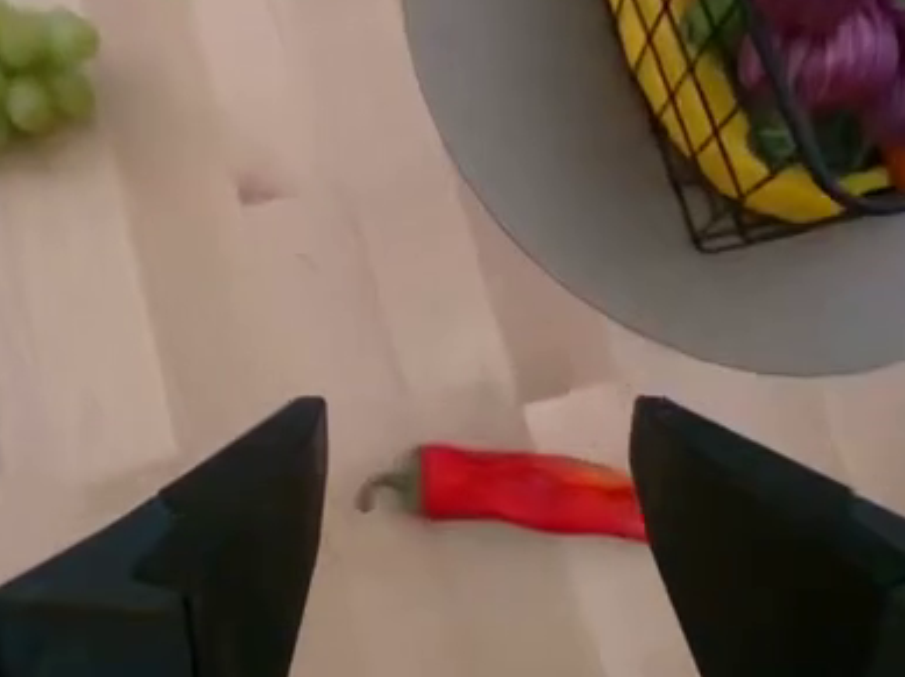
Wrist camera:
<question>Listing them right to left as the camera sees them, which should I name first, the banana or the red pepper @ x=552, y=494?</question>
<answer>the banana</answer>
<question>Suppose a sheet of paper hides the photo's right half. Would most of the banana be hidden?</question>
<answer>yes</answer>
